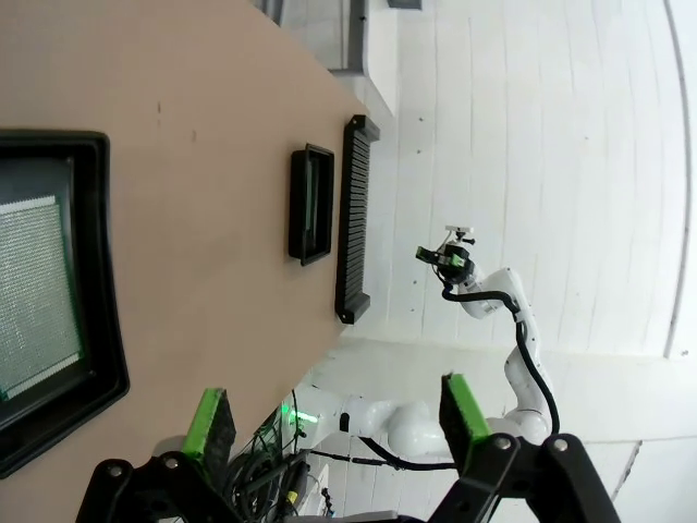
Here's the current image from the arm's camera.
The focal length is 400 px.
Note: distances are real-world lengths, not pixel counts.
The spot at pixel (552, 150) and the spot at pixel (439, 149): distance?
0.60 m
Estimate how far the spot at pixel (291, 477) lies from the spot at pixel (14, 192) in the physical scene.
1.13 m
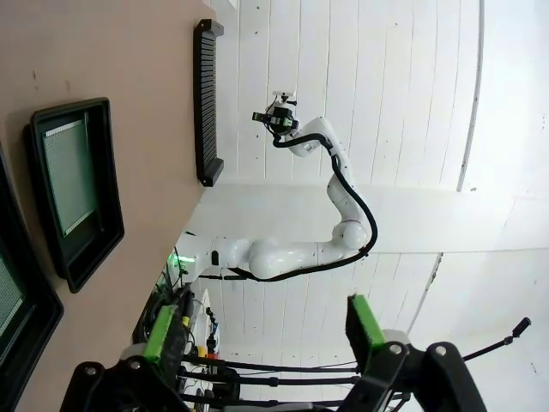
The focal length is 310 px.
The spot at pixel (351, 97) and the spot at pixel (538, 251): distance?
2.44 m
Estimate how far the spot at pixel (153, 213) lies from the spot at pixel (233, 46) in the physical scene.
1.59 m
